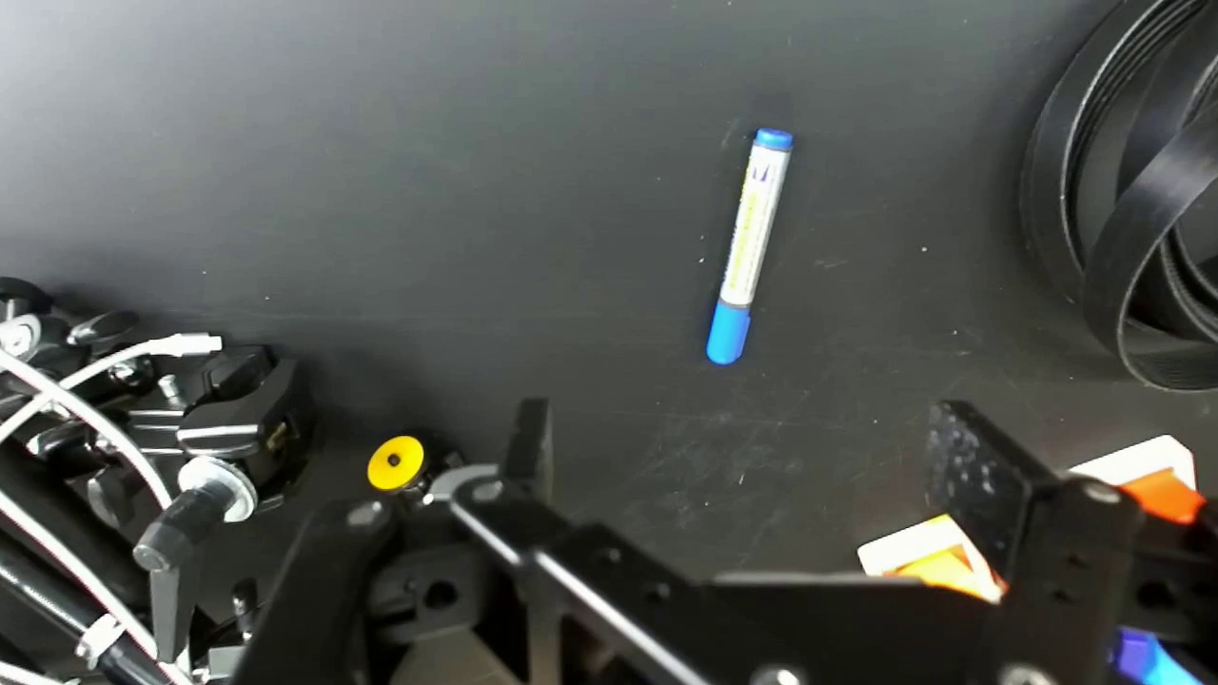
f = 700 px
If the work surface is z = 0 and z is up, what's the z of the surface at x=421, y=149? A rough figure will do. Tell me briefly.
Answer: Relative to the work surface, the height of the surface at x=421, y=149 is 0 centimeters.
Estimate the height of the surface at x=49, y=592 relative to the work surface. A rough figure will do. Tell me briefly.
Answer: The surface at x=49, y=592 is 9 centimeters above the work surface.
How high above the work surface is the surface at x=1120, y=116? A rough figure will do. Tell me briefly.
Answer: Measured up from the work surface, the surface at x=1120, y=116 is at 3 centimeters.
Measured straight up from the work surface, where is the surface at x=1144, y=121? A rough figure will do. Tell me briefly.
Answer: The surface at x=1144, y=121 is 5 centimeters above the work surface.
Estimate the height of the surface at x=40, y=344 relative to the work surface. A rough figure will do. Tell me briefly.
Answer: The surface at x=40, y=344 is 5 centimeters above the work surface.
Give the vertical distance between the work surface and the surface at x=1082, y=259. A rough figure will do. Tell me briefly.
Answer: The surface at x=1082, y=259 is 4 centimeters above the work surface.
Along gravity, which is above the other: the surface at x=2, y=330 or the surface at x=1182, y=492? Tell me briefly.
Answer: Of the surface at x=2, y=330 and the surface at x=1182, y=492, the surface at x=2, y=330 is higher.
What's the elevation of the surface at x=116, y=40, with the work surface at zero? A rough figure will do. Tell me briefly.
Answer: The surface at x=116, y=40 is 0 centimeters above the work surface.
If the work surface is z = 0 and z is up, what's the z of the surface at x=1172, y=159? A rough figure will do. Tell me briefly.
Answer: Relative to the work surface, the height of the surface at x=1172, y=159 is 7 centimeters.
